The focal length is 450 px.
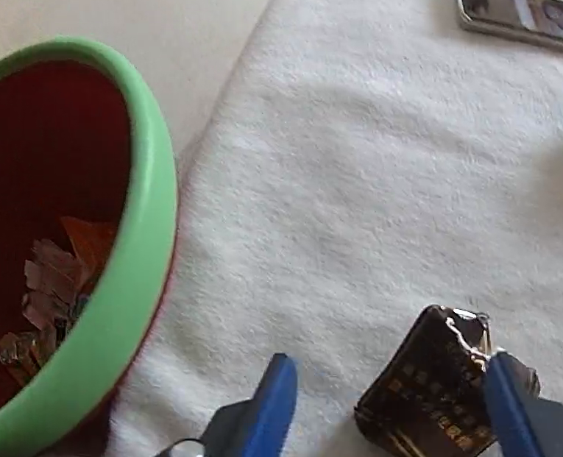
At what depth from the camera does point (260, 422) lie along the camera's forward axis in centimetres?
8.9

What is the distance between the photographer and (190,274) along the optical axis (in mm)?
202

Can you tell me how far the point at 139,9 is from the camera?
1.591 ft

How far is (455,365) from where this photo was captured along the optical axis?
121mm

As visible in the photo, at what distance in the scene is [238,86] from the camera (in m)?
0.26

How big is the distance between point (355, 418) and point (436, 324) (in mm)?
66

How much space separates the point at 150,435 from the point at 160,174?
11.0 cm

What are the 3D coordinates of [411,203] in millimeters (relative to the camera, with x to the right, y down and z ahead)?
(62, -12, 212)

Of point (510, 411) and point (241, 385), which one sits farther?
point (241, 385)

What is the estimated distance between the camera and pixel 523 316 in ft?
0.58

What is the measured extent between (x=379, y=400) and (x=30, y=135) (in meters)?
0.30

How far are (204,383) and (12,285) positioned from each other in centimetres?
27.7

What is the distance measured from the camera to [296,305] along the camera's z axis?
191 millimetres

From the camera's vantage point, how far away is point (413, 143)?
233 millimetres

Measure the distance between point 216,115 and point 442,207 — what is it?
134 mm

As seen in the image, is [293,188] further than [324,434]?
Yes

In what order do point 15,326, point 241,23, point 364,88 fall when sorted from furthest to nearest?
1. point 241,23
2. point 15,326
3. point 364,88

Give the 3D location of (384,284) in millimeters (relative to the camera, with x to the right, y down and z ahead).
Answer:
(44, 24, 192)

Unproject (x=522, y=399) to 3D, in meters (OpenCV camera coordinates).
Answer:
(0.050, 0.037, 0.082)

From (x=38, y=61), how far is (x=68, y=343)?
7.52 inches

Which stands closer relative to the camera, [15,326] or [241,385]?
[241,385]

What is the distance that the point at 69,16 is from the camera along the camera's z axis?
40.3 cm

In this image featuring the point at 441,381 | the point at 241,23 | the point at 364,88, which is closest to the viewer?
the point at 441,381
